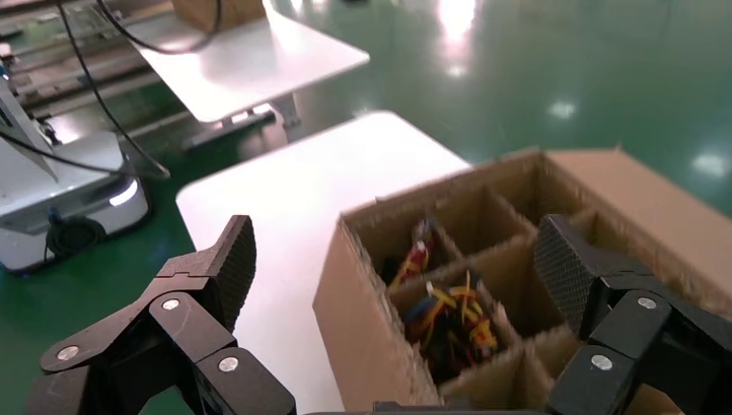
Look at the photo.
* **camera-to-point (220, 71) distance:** 152 centimeters.
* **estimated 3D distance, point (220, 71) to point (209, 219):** 77 centimeters.
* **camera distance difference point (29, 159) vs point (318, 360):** 94 centimeters.
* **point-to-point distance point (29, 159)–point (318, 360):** 155 centimeters.
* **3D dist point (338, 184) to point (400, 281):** 60 centimeters.
